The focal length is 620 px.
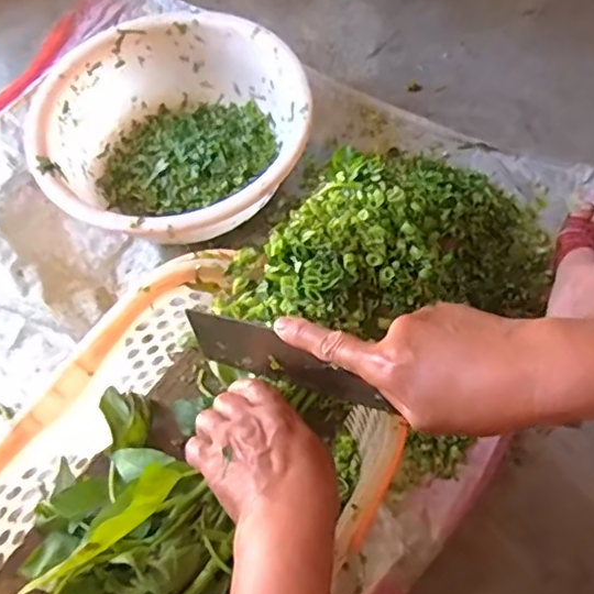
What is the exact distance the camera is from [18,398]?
0.732 meters

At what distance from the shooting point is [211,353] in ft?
1.548

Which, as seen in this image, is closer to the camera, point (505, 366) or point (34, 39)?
point (505, 366)

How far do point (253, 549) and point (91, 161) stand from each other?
694 millimetres

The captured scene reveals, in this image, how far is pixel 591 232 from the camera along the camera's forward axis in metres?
0.783

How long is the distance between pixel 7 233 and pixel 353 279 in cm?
53.1

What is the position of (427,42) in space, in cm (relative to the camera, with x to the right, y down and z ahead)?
(21.1, -41.1, 100.9)

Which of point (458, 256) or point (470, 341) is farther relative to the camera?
point (458, 256)

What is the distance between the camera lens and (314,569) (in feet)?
1.052

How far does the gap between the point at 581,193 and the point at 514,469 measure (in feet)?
1.348

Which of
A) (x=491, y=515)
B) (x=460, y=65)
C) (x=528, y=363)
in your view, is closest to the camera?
(x=528, y=363)

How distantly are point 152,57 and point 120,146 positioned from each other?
0.138 m

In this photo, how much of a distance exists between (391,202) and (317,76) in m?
0.500

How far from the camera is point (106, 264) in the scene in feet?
2.813

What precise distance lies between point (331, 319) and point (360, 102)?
55.7cm

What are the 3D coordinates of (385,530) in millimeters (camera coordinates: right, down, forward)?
(94, 247, 649)

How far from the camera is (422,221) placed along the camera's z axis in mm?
550

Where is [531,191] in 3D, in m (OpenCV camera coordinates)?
(0.328, -0.147, 0.864)

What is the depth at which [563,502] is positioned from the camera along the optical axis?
676mm

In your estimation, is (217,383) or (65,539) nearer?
(65,539)

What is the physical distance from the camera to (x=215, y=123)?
92.7cm

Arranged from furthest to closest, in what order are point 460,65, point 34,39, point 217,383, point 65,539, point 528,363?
1. point 34,39
2. point 460,65
3. point 217,383
4. point 65,539
5. point 528,363

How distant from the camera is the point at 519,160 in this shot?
89.1 cm
